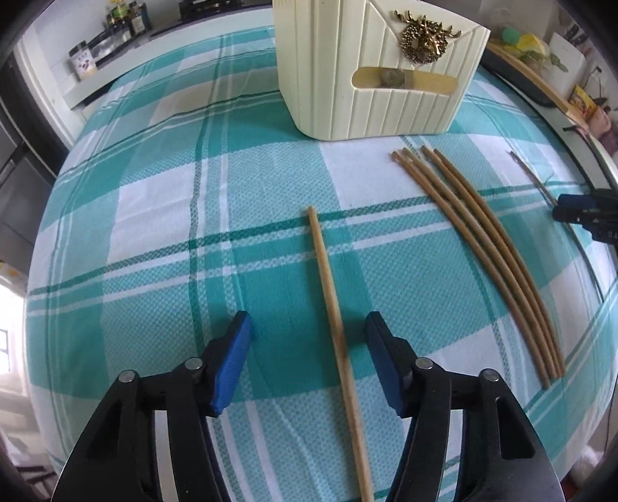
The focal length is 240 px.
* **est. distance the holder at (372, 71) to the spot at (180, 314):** 195 millimetres
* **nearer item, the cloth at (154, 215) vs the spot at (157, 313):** the spot at (157, 313)
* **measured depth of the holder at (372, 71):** 124 millimetres
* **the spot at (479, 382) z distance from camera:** 59 millimetres
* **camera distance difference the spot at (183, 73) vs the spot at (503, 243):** 129 millimetres
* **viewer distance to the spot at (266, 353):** 115 millimetres
